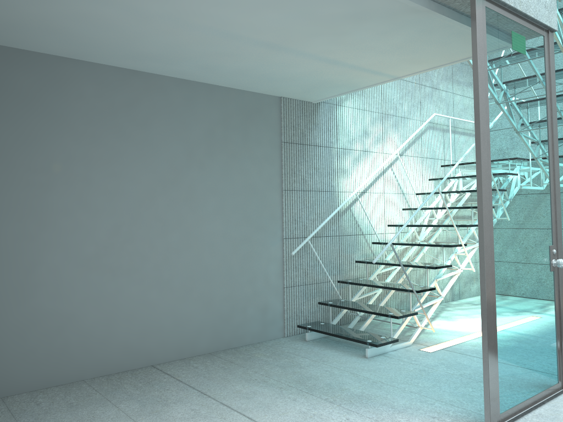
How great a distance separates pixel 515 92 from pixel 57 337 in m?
2.94

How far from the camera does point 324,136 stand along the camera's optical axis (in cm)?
440

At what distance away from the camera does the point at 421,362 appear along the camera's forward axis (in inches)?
128

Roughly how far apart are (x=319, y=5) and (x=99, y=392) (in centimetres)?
242

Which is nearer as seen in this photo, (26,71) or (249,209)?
(26,71)

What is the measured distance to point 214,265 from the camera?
3.63 m

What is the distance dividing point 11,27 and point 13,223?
1081 millimetres

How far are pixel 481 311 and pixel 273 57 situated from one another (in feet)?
6.28

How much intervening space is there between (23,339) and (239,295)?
4.93ft

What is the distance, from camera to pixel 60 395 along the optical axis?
2.75m

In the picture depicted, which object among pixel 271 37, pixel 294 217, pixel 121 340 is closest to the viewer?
pixel 271 37

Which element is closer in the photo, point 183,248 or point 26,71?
point 26,71

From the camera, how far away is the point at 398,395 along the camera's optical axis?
8.74 ft

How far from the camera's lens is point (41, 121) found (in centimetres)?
293

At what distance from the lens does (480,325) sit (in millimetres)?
4342

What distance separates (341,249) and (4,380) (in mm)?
2778

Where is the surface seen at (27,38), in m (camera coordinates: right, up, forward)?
(-1.42, 0.87, 2.72)

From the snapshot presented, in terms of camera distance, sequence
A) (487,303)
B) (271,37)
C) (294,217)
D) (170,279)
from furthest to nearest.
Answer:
1. (294,217)
2. (170,279)
3. (271,37)
4. (487,303)

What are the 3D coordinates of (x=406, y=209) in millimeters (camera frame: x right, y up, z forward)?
(1244, -149, 4845)

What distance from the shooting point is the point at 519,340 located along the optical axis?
8.00 ft

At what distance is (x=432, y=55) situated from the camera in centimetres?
311

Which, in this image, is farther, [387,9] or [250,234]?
[250,234]

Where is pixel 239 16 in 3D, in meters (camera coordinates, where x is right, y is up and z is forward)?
(-0.21, 0.90, 2.46)
